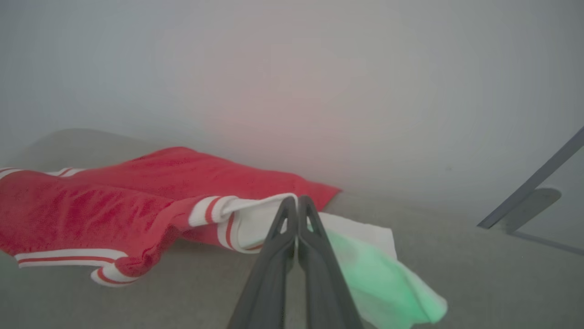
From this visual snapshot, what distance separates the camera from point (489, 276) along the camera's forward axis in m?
0.224

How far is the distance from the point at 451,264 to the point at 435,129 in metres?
0.185

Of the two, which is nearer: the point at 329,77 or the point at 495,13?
the point at 495,13

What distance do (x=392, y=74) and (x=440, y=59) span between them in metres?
0.052

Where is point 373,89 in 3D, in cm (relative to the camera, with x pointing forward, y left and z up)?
(30.5, -11.2, 10.1)

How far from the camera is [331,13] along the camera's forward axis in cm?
25.1

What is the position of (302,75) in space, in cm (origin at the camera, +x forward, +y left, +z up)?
(31.7, -1.6, 12.4)

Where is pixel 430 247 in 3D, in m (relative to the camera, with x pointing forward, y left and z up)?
(0.247, -0.154, -0.093)

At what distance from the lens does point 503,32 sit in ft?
0.715

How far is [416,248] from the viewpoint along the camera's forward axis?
248mm

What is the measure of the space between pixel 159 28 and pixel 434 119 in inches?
16.15

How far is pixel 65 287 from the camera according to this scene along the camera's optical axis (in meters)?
0.256

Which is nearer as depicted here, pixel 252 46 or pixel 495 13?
pixel 495 13

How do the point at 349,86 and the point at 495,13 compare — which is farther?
the point at 349,86

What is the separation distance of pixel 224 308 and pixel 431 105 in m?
0.347

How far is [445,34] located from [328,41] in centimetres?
12.6

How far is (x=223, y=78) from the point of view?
35.6 cm

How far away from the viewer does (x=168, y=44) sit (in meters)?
0.334

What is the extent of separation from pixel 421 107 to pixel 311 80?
156 millimetres

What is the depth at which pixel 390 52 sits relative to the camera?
265mm

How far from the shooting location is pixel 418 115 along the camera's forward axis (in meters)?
0.315
